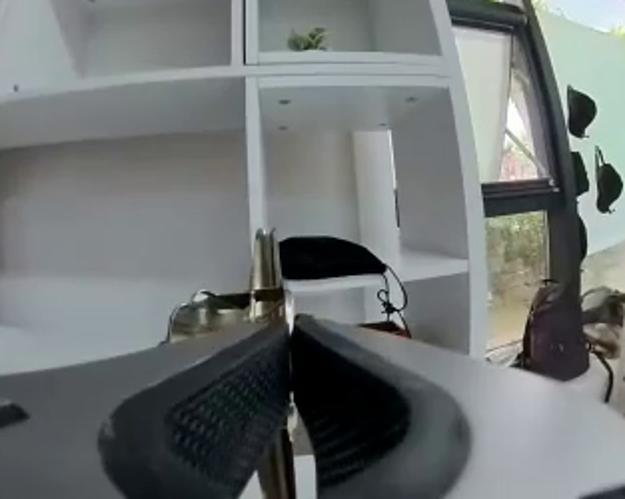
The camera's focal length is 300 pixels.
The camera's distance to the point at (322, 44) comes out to 14.9 inches.
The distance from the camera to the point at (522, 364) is 42.1 inches.
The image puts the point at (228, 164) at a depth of 24.7 inches.
